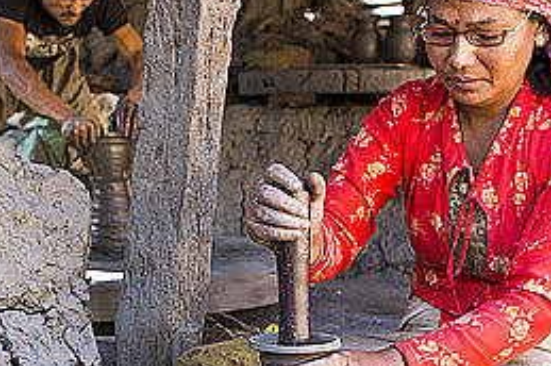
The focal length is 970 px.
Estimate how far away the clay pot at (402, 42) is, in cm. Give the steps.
Edge pixels: (400, 15), (400, 64)
True size ≈ 29.7 cm
Apparent size = 64 - 15 = 49 px
Distance = focal length · true size / apparent size = 970 · 29.7 / 49 = 587.9 cm
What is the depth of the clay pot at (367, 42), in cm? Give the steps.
Edge pixels: (366, 16), (366, 63)
True size ≈ 30.1 cm
Apparent size = 63 - 16 = 47 px
Distance = focal length · true size / apparent size = 970 · 30.1 / 47 = 621.2 cm
